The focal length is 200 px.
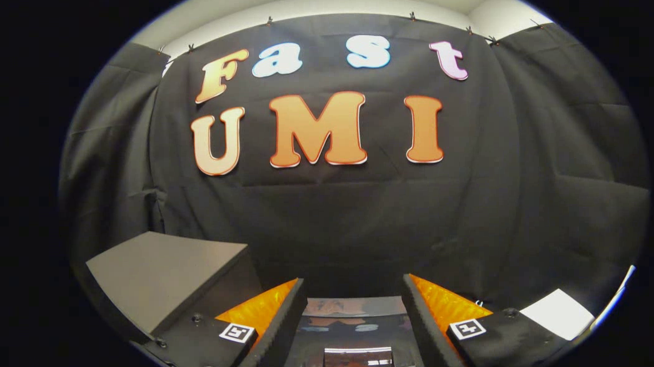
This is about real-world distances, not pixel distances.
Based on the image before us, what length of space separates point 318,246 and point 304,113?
625mm

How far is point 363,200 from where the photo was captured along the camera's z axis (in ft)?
2.557

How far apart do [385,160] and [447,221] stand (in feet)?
1.365

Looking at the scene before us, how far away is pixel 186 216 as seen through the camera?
925 mm

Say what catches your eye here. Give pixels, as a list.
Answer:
- grey box-like block [161,276]
- washing machine [354,360]

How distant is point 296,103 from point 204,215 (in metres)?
0.750

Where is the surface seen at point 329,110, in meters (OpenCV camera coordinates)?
(0.004, -0.331, 0.767)

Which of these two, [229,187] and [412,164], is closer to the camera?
[412,164]

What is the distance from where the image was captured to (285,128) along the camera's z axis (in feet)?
2.586

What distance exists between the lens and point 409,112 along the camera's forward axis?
29.26 inches

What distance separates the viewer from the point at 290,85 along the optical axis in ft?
2.604

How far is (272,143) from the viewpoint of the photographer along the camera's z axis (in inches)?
31.45

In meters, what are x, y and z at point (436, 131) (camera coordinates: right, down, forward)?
(0.438, -0.258, 0.733)

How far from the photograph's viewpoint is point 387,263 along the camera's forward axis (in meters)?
0.797

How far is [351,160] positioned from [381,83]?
40.3 cm

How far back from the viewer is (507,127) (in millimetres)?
684

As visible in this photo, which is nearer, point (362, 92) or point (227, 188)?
point (362, 92)
